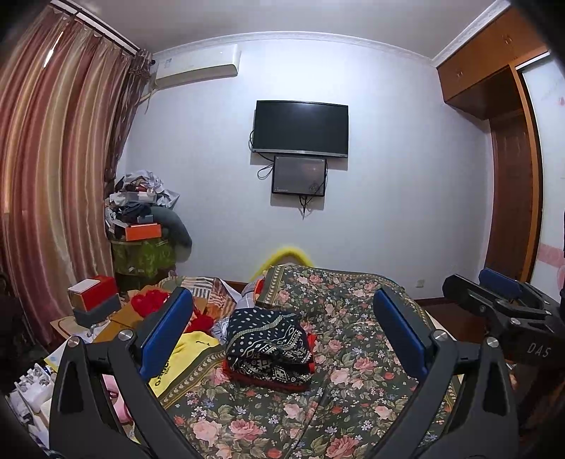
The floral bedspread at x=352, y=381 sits 0.41 m from the camera.
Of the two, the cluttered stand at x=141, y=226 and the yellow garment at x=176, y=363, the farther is the cluttered stand.
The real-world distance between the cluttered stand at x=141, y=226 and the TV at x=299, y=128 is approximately 1.36 m.
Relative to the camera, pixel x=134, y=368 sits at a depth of 0.05 m.
